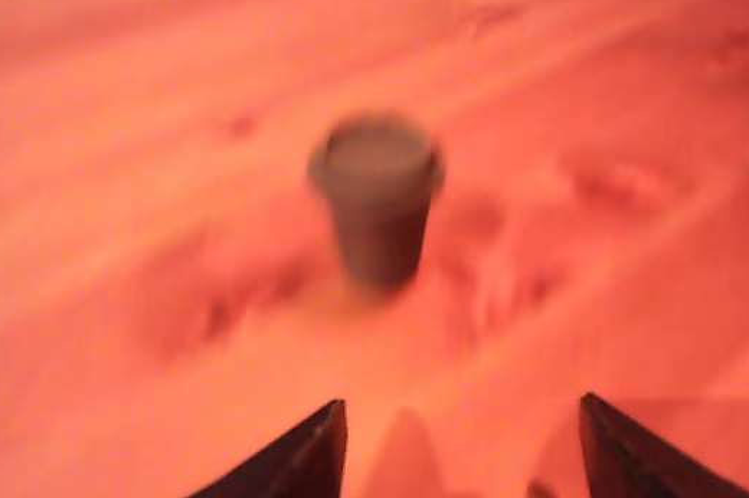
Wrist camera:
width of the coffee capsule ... 3.2 cm.
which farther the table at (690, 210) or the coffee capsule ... The table.
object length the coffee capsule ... 4.6 cm.
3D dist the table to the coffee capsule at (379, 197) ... 11.3 cm.
